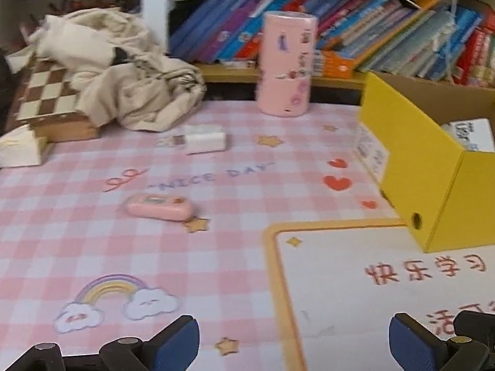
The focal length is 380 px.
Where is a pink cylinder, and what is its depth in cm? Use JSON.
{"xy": [289, 34], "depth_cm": 50.8}
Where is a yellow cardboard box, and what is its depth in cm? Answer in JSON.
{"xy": [457, 197], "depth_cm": 32.9}
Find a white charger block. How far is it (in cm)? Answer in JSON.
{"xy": [473, 135], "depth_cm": 44.0}
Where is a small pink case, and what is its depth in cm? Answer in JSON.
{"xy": [159, 207], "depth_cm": 35.7}
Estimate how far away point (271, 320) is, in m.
0.291
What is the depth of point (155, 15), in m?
0.509
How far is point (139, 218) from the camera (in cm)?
36.6
